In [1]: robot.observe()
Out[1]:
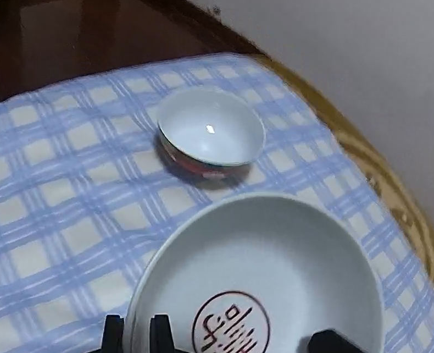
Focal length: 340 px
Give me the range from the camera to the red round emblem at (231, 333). 0.144 metres.
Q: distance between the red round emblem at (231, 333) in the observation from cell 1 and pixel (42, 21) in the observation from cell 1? 1.659 metres.
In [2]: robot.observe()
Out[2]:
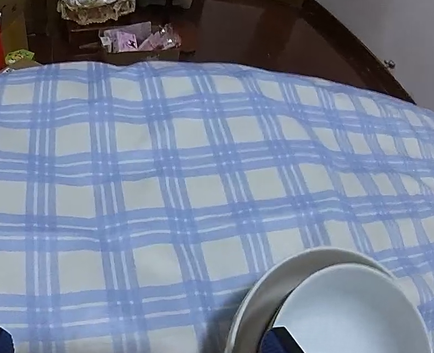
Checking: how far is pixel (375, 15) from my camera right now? 1.570 metres.
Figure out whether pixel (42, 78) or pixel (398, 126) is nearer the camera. Pixel (42, 78).
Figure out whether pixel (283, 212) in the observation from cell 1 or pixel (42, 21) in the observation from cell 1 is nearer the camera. Pixel (283, 212) in the observation from cell 1.
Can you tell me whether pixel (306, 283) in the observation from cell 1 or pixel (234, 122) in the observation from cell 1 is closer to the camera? Pixel (306, 283) in the observation from cell 1.
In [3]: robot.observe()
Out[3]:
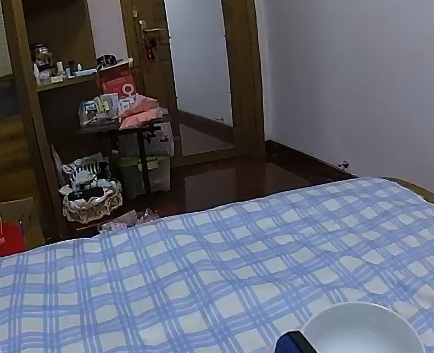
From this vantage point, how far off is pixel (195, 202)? 1.783 metres.
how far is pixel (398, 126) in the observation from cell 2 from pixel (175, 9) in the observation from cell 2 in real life 1.316 metres.
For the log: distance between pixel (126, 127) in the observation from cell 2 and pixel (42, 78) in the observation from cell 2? 0.100 metres.
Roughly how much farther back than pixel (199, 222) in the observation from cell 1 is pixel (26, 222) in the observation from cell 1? 0.138 metres.
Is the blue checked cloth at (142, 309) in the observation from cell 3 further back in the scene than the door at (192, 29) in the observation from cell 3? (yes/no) No.
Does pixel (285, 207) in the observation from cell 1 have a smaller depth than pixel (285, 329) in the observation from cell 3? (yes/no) Yes.
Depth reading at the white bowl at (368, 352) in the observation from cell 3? 0.249 metres.
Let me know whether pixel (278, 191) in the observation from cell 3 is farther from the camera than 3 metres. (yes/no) No.
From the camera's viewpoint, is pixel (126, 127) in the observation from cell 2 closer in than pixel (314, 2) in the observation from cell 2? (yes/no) Yes.
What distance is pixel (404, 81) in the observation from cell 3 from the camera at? 1.403 metres.
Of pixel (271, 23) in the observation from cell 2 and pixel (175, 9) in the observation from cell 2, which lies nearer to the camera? Pixel (175, 9) in the observation from cell 2.
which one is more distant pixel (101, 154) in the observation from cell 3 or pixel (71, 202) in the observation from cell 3 Pixel (101, 154) in the observation from cell 3.
